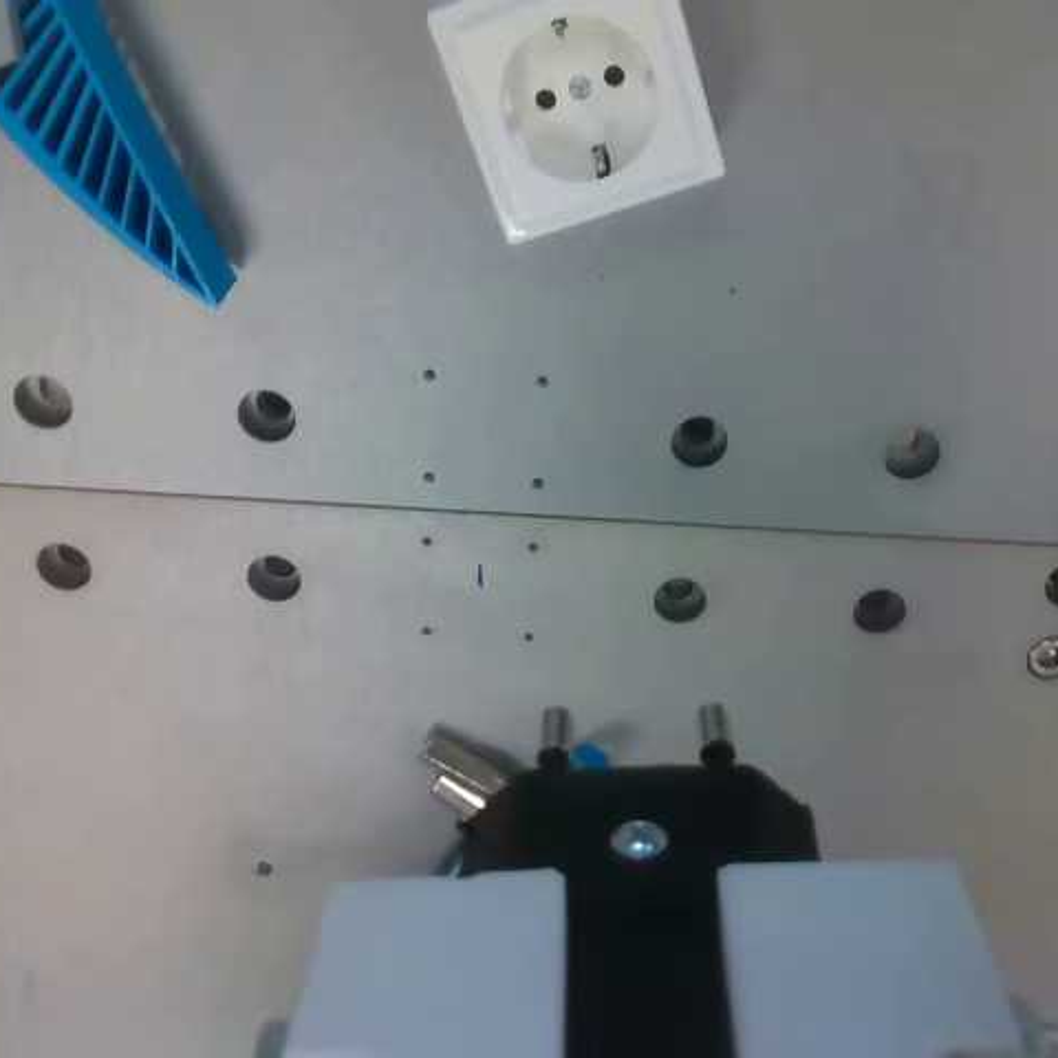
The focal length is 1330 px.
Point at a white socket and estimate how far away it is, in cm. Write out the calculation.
Pixel: (583, 104)
Edge pixels: (468, 129), (692, 54)
Size in pixels = sqrt((692 - 468)^2 + (129 - 54)^2) = 236 px
Physical size: about 5.9 cm
Depth = focal length * physical size / size in pixels = 1330 * 5.9 / 236 = 33.3 cm
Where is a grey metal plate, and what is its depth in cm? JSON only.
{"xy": [115, 743], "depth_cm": 49.6}
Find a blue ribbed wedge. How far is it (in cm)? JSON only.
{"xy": [71, 109], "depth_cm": 36.5}
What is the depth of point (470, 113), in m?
0.340
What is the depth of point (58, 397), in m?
0.430
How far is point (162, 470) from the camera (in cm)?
44.2
